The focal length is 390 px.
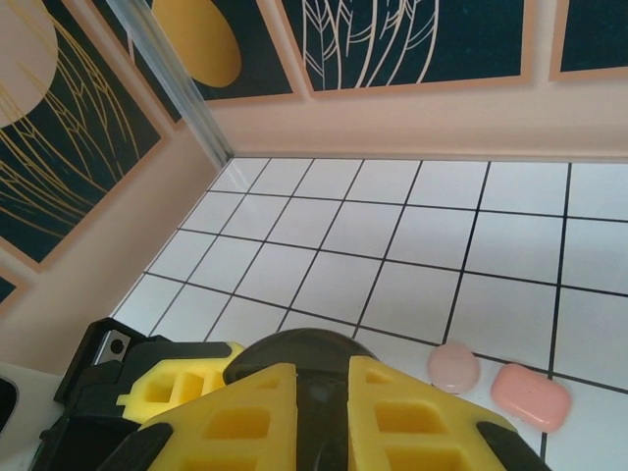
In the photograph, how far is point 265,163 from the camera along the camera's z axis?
762 millimetres

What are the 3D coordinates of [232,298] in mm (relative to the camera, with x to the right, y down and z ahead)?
(-118, 85, 560)

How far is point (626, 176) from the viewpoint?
1.546 feet

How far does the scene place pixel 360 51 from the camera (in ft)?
1.823

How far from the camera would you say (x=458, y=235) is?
50.0 centimetres

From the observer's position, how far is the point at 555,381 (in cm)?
35.6

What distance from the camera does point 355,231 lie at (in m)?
0.565

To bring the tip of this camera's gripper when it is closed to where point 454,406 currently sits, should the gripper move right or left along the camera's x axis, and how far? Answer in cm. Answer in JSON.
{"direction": "right", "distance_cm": 2.3}

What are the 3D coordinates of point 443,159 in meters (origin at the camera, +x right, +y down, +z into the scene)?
(0.201, -0.124, 0.600)

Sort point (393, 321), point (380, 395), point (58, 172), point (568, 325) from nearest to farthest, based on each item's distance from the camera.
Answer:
point (380, 395) → point (568, 325) → point (393, 321) → point (58, 172)

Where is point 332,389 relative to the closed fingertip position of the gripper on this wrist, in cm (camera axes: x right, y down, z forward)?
(0.2, 0.2, 0.1)

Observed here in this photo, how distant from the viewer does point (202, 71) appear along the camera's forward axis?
71.6 cm

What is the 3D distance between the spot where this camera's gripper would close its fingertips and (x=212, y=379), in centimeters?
4.8

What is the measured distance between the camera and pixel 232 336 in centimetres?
51.6

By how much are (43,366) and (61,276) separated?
14.2 cm

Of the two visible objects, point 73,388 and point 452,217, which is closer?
point 73,388

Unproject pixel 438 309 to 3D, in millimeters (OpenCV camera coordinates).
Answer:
(142, 80, 443)

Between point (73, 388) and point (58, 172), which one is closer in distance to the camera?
point (73, 388)

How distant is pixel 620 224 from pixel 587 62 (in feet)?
0.628

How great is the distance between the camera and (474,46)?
0.485 m

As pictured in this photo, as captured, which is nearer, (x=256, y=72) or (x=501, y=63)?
(x=501, y=63)

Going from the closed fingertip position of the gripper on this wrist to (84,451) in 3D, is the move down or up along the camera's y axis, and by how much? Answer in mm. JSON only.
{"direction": "down", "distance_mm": 36}

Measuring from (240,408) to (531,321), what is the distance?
0.411m

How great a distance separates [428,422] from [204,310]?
529 mm

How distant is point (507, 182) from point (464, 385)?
296 mm

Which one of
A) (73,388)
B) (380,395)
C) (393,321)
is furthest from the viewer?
(393,321)

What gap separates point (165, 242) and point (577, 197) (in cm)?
64.3
